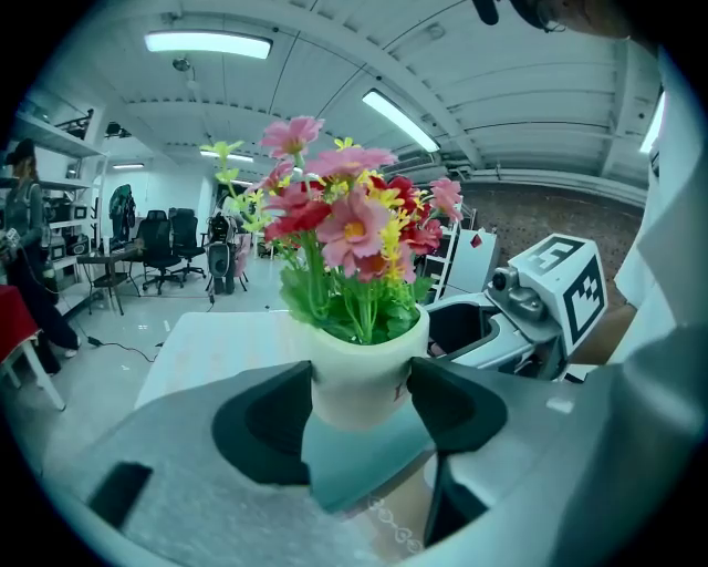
What's the distance from my viewpoint to the spot at pixel x=268, y=162 (feet)? Leave out the unit. Answer: 11.9
Compare the depth of the spot at pixel x=263, y=296 and the spot at pixel x=230, y=251. Which is farther? Answer: spot at pixel x=263, y=296
Depth to the spot at pixel x=471, y=248, please. In feet, please. Leave out the unit. Answer: 6.7
i need the depth for the spot at pixel x=246, y=148
In feet, please. Leave out the unit. Answer: 9.8
What depth would a depth sensor at the camera report for the spot at pixel x=238, y=329 (feet)? Leave out the unit. Answer: 1.2
What is the depth value of the spot at pixel x=319, y=430 (feet)? Leave out the unit. Answer: 0.6
